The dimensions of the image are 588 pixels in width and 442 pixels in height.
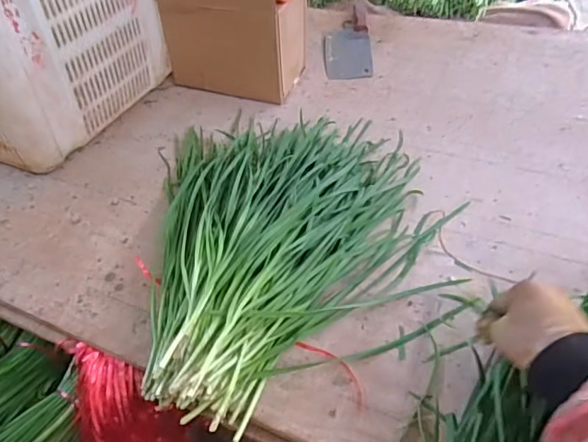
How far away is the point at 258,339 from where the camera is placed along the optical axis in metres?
0.472

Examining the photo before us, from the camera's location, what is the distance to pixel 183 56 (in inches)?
33.30

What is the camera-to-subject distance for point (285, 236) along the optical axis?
0.533 m

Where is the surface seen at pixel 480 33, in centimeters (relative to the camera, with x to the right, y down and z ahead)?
(36.4, -36.6, 95.7)

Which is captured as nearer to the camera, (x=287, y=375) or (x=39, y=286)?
(x=287, y=375)

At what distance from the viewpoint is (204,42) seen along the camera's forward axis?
804 mm

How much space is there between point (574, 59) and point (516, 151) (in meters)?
0.293

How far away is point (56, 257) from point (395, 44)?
73.0 cm

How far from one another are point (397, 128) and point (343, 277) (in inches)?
12.42

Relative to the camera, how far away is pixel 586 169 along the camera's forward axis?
674 mm

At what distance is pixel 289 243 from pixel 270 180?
13.1cm

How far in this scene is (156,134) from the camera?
0.791m

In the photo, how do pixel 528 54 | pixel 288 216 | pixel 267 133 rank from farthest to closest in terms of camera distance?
pixel 528 54 > pixel 267 133 > pixel 288 216

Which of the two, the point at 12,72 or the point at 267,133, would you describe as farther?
the point at 267,133

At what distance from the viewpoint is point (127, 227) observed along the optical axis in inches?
25.23

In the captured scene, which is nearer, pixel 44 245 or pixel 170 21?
pixel 44 245

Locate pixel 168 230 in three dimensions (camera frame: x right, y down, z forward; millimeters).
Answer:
(-158, 13, 592)

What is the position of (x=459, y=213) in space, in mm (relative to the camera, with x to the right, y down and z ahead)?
(214, -10, 630)

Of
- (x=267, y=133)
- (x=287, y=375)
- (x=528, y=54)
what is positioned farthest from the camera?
(x=528, y=54)

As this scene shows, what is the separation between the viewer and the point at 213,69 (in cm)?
83.2

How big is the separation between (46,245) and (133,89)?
0.331 m

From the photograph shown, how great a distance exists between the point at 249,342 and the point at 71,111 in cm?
48.1

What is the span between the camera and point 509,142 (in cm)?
71.8
